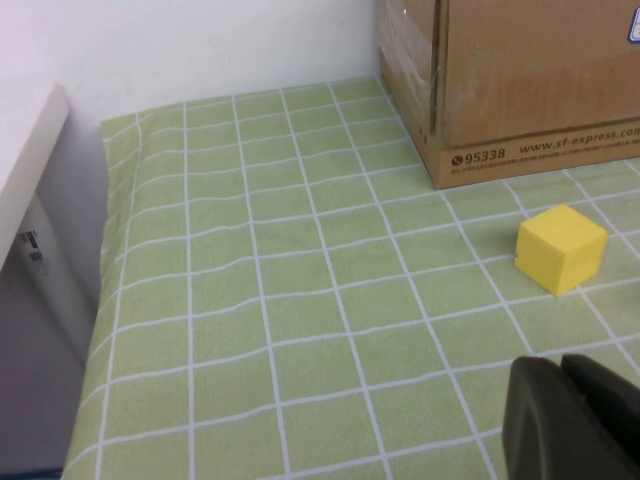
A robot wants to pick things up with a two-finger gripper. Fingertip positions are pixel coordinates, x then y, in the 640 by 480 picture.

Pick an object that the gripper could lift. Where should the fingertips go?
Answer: [[497, 251], [606, 249]]

